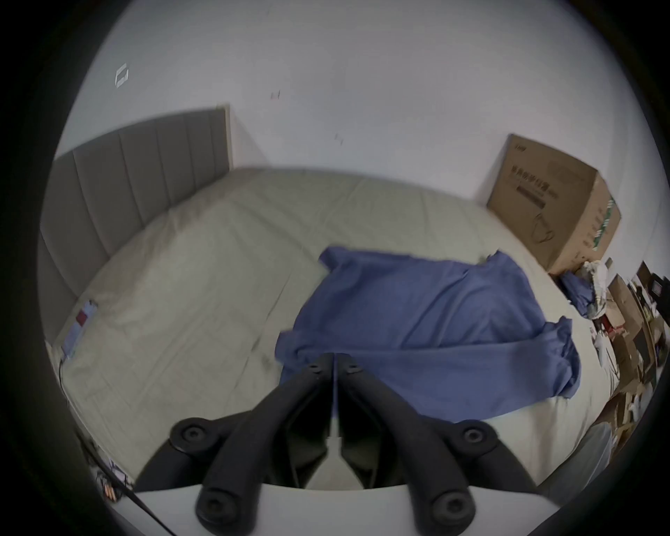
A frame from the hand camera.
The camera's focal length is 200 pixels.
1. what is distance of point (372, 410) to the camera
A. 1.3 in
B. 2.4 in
B. 2.4 in
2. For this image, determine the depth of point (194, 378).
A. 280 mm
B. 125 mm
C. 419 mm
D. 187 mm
D. 187 mm
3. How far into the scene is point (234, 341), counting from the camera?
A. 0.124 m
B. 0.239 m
B. 0.239 m
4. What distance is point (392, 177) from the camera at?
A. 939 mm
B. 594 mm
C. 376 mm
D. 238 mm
A. 939 mm
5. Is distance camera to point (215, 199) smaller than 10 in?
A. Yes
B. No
B. No
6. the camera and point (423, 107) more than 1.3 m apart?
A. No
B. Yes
A. No
